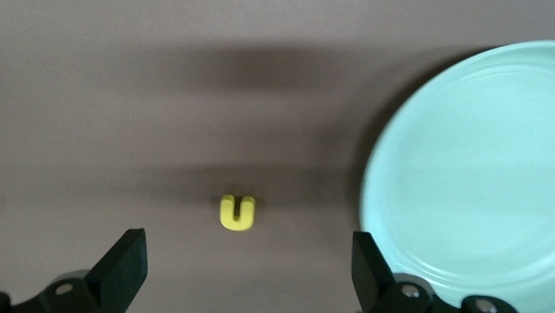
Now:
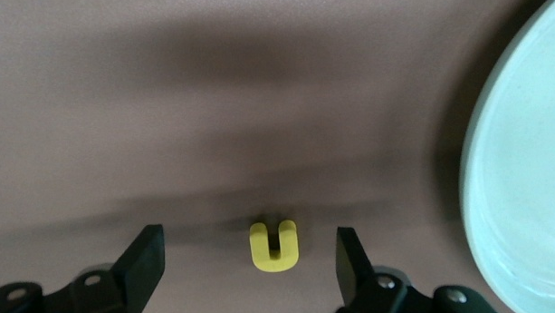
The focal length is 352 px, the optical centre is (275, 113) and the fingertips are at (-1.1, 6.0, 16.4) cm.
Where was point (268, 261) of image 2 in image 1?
[231, 221]
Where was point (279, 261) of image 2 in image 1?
[238, 223]
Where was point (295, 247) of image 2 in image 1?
[252, 215]
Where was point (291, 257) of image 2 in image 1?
[248, 221]
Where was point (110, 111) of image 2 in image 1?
[146, 101]
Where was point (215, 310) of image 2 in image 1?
[187, 252]
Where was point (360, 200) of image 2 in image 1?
[301, 187]
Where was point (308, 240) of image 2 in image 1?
[262, 212]
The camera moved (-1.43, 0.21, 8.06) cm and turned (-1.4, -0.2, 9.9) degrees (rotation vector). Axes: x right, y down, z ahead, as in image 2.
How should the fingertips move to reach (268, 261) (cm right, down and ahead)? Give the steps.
In image 1: (231, 221)
Lens distortion: small
Without the rotation = (231, 221) rotated by (1.4, 0.2, -9.9) degrees = (251, 217)
Shift in y = 217 - 261 = -44 px
Pixels from centre = 217 - 113 = 104 px
Depth = (focal length × move down - pixels from centre × move ahead) / shift = (352 × 0.21 - 104 × 8.06) / (-44) = (73.92 - 838.24) / (-44) = -764.32 / (-44) = 17.4 cm
Right of the camera = (x - centre x) × depth / focal length = (268 - 275) × 17.4 / 352 = -0.3 cm
Down from the camera = (y - centre y) × depth / focal length = (261 - 113) × 17.4 / 352 = 7.3 cm
Offset = (right, down, depth) - fingertips = (-0.3, 7.3, 17.4) - (-1.1, 6.0, 16.4) = (0.8, 1.3, 1.0) cm
Would the fingertips close on that exact spot? maybe
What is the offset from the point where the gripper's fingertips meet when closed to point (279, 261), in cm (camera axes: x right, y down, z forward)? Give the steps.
In image 1: (238, 223)
Lens distortion: small
Without the rotation = (238, 223) rotated by (1.4, 0.2, -9.9) degrees = (258, 218)
Shift in y = 218 - 261 = -43 px
Pixels from centre = 218 - 113 = 105 px
Depth = (focal length × move down - pixels from centre × move ahead) / shift = (352 × 0.21 - 105 × 8.06) / (-43) = (73.92 - 846.3) / (-43) = -772.38 / (-43) = 18.0 cm
Right of the camera = (x - centre x) × depth / focal length = (279 - 275) × 18.0 / 352 = 0.2 cm
Down from the camera = (y - centre y) × depth / focal length = (261 - 113) × 18.0 / 352 = 7.6 cm
Offset = (right, down, depth) - fingertips = (0.2, 7.6, 18.0) - (-1.1, 6.0, 16.4) = (1.3, 1.6, 1.6) cm
Would the fingertips close on that exact spot? no
